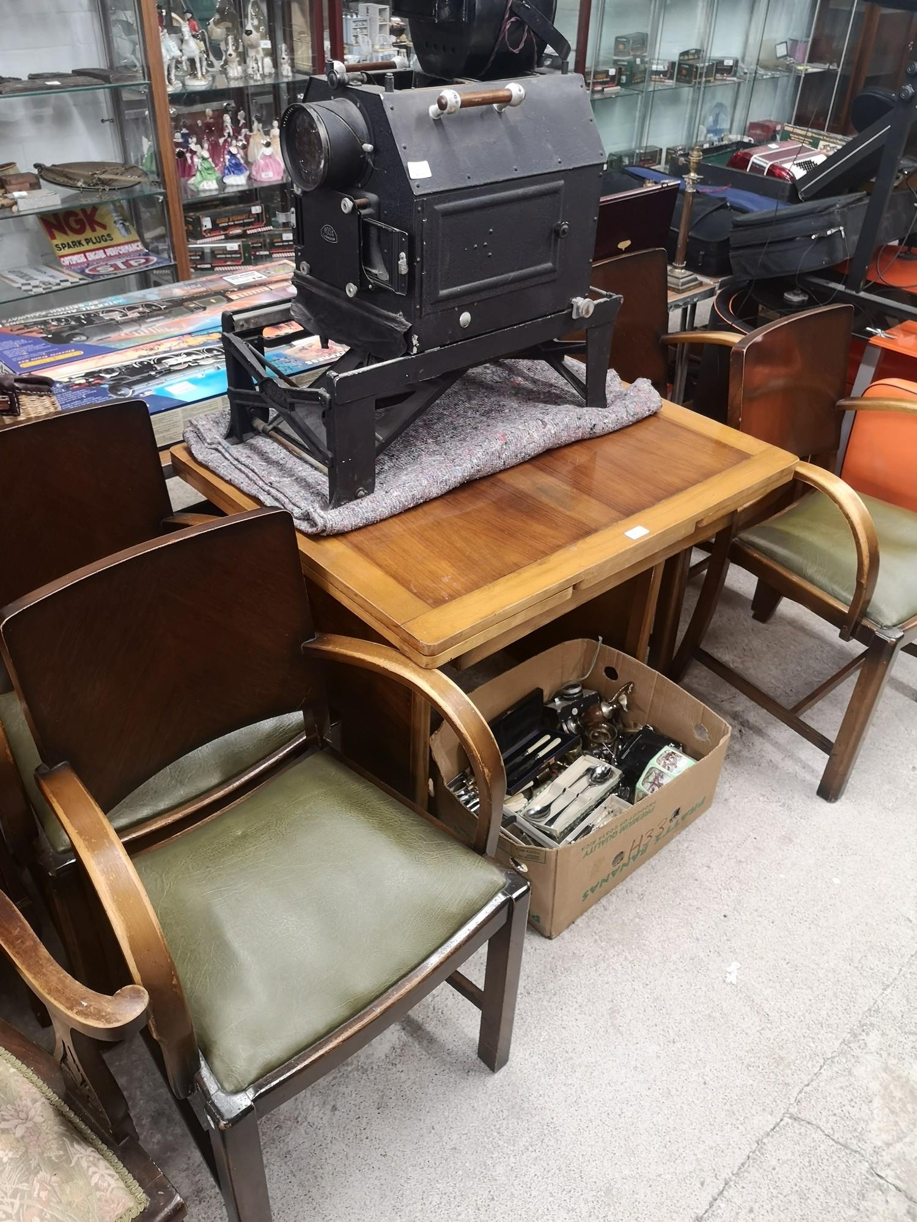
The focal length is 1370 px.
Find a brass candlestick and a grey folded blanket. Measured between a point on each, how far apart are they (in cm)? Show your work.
Brass candlestick: at (684, 228), depth ≈ 292.0 cm
Grey folded blanket: at (430, 445), depth ≈ 203.8 cm
Gap across the image ≈ 77.6 cm
Depth gap = 292.0 - 203.8 = 88.2 cm
Total distance = √(gap across the image² + depth gap²) = √(77.6² + 88.2²) = 117.5 cm
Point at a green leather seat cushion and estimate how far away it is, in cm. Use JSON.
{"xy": [303, 909], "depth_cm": 162.5}
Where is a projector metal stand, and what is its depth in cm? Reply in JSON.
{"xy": [387, 385], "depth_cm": 185.7}
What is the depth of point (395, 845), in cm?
169.6
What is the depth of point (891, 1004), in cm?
199.1
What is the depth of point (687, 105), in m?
4.168
